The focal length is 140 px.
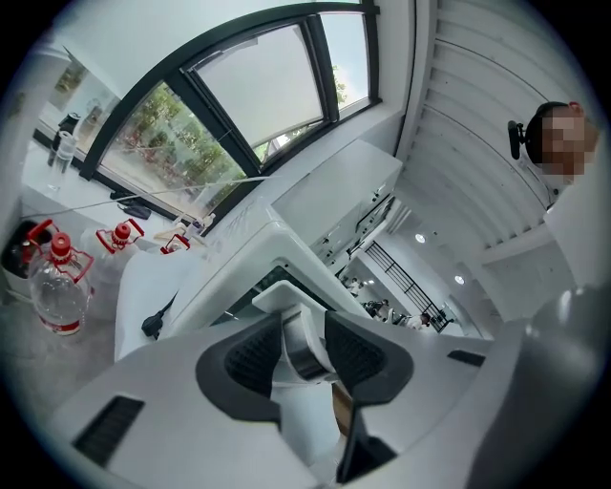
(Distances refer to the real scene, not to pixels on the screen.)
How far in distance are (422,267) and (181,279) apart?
7698mm

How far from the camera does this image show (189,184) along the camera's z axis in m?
0.86

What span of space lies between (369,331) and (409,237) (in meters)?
7.27

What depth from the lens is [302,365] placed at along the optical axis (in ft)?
0.30

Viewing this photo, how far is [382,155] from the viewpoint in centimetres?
89.6

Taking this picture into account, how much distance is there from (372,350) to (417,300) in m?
7.82

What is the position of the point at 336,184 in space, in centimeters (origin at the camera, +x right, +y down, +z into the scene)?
(21.4, -37.4, 91.3)

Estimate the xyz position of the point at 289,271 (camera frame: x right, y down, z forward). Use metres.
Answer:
(-0.014, 0.029, 0.135)

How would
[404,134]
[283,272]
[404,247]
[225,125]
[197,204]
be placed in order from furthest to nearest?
[404,247] > [404,134] > [197,204] > [225,125] > [283,272]

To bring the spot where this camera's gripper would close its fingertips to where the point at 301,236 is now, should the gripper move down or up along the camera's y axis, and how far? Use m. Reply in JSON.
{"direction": "up", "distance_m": 0.081}

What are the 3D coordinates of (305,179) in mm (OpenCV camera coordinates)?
(5, -448, 995)

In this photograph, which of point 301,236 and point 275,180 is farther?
point 275,180

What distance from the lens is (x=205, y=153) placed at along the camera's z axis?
2.567 feet

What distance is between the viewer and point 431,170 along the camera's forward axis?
153.4cm

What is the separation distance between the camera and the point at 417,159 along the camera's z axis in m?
1.62

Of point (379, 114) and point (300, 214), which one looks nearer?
point (300, 214)

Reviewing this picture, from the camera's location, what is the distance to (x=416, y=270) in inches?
216.24

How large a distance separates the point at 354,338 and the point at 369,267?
280.83 inches

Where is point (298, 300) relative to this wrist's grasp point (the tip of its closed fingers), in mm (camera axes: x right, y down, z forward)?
(-13, -6, 1)

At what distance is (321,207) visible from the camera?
2.902ft

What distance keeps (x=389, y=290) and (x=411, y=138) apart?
6271 millimetres

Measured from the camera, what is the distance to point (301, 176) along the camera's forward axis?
3.324 feet

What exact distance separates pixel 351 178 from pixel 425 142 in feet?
5.12

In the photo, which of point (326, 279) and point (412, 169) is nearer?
point (326, 279)

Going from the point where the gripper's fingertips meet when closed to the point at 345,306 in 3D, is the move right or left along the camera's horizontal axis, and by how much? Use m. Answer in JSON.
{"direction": "right", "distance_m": 0.050}

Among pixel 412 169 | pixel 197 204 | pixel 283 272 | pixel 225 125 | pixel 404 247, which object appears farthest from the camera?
pixel 404 247

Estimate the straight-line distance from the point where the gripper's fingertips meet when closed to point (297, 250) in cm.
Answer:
5.0
